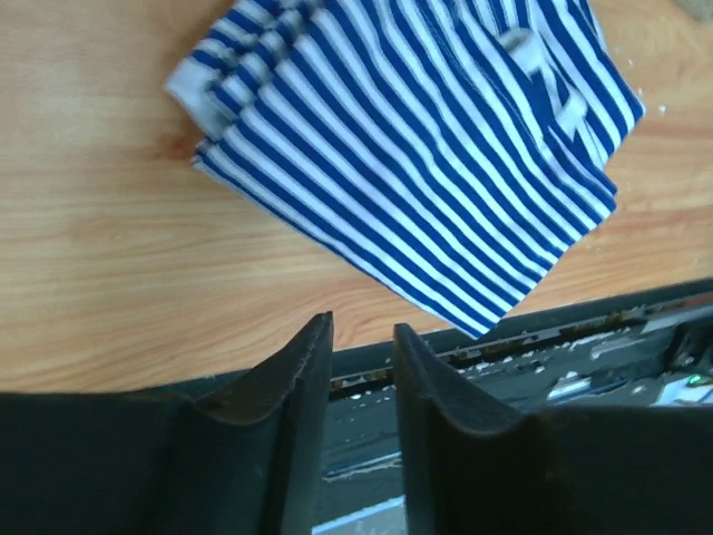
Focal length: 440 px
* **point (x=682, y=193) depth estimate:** 30.8 centimetres
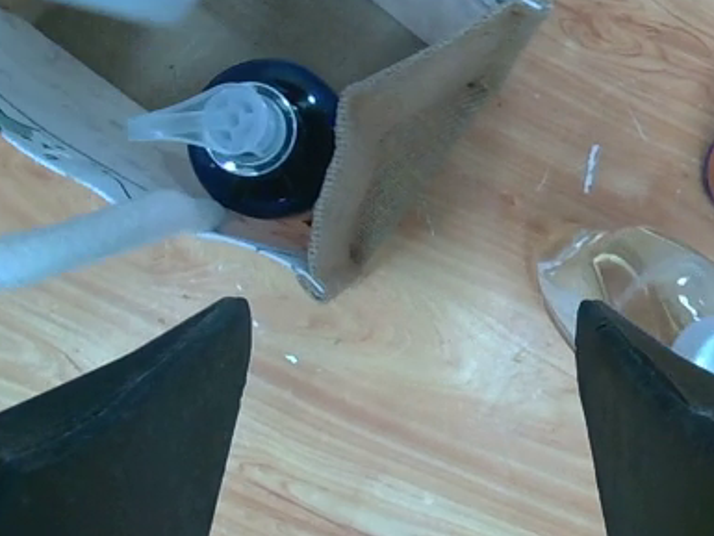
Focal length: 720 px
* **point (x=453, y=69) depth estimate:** 27.4 centimetres
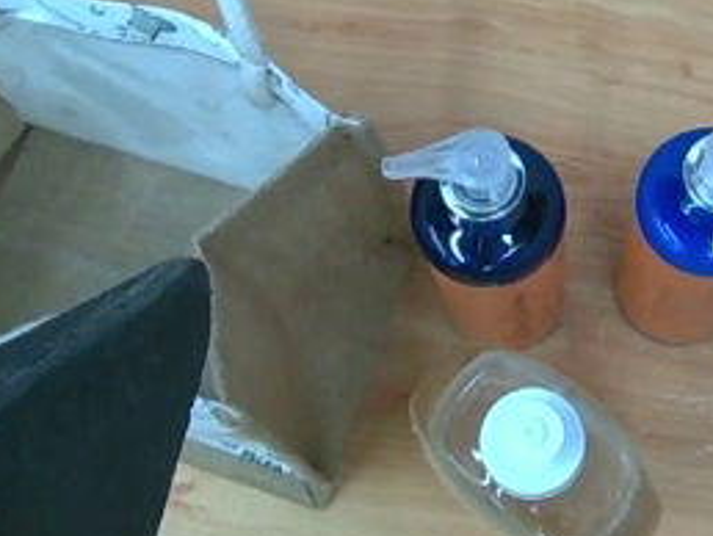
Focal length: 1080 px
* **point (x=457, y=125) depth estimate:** 53.5 centimetres
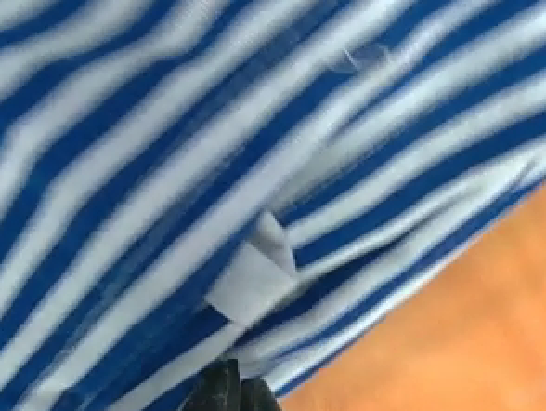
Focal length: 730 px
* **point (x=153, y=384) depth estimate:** 15.1 centimetres
